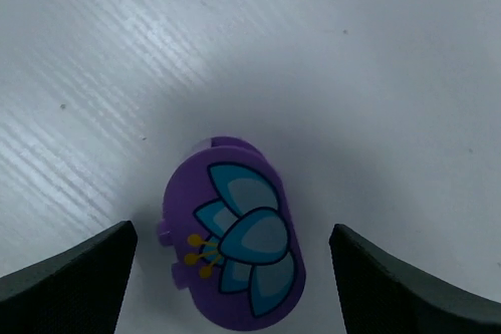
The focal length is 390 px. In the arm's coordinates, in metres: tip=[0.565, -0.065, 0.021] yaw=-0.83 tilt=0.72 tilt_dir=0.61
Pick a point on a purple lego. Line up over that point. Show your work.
Purple lego: at (226, 223)
Going straight down, the gripper lands at: (230, 229)
Gap right in the picture ≈ -0.003 m
Gap up in the picture ≈ 0.010 m
Picture right, in the arm's axes = (cos(yaw), sin(yaw)) = (cos(-0.83), sin(-0.83)) = (0.675, -0.738)
Picture up, in the arm's axes = (-sin(yaw), cos(yaw)) = (0.738, 0.675)
Move = gap right × picture right + gap up × picture up = -0.003 × (0.675, -0.738) + 0.010 × (0.738, 0.675) = (0.005, 0.009) m
Goal = tip + move = (0.565, -0.065) + (0.005, 0.009) = (0.570, -0.056) m
Length of the move = √(0.005² + 0.009²) = 0.010 m
Lined up before moving (within 0.02 m)? 0.010 < 0.02, so yes
